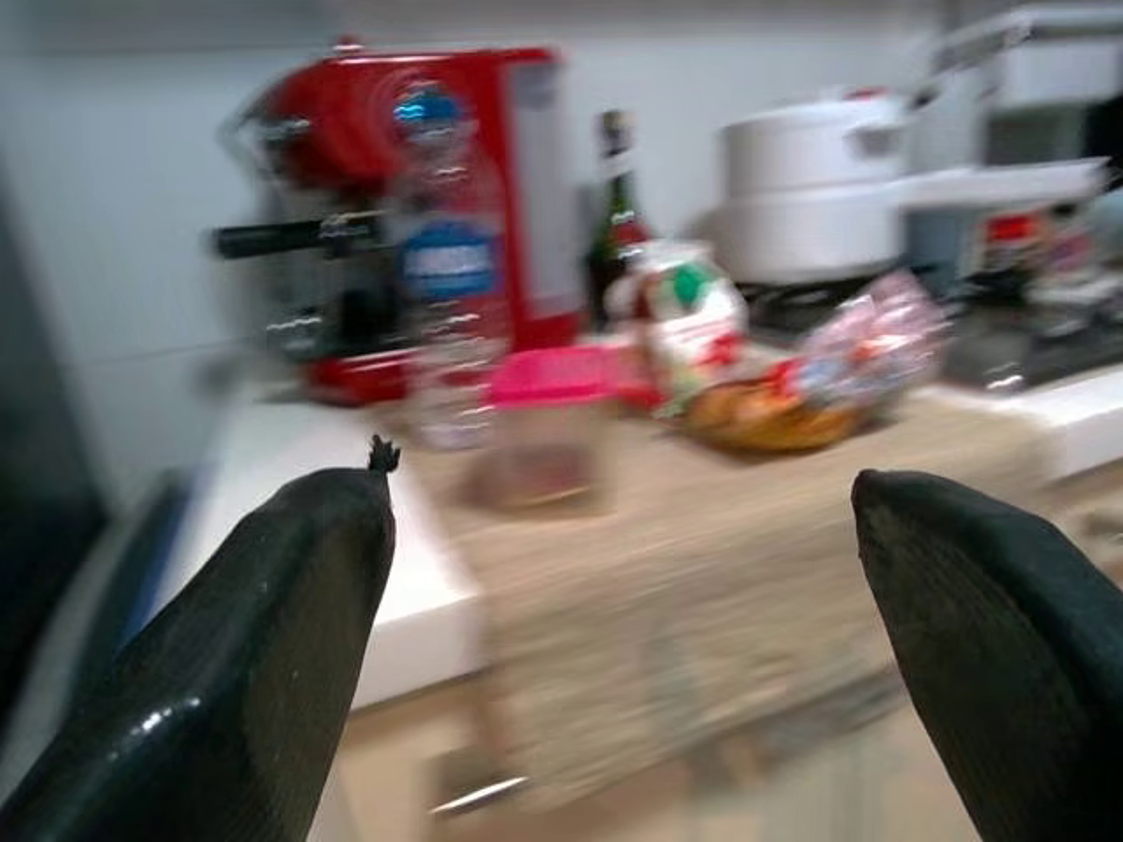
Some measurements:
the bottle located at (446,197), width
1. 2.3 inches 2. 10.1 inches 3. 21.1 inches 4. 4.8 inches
1.
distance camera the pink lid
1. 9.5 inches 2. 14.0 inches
2.
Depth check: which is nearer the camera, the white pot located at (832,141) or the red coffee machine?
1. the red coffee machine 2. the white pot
1.
